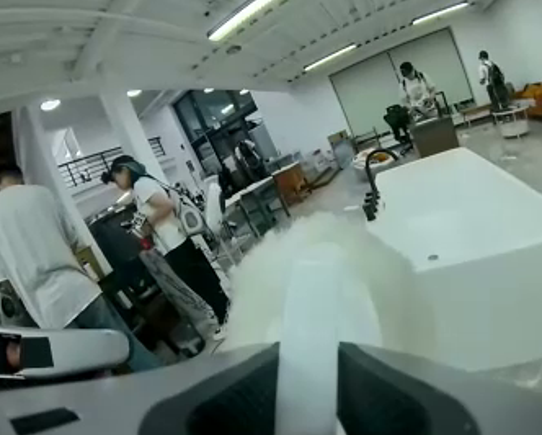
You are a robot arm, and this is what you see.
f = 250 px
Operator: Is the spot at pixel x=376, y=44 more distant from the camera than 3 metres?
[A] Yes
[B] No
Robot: [A] Yes
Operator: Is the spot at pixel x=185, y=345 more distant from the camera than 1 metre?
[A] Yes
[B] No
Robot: [A] Yes
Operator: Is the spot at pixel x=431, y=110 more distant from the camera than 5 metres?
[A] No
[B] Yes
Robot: [A] No
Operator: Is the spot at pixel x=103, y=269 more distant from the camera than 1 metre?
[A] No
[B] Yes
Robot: [B] Yes
